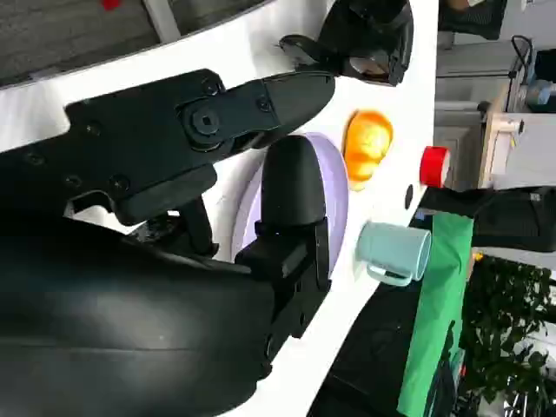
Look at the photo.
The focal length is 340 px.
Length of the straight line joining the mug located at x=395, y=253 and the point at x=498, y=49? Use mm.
2094
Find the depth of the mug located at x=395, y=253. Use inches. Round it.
20
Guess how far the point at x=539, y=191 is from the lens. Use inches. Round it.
51
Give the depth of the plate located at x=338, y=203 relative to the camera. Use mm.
406
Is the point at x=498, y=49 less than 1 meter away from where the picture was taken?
no
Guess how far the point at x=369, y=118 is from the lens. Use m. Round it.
0.42
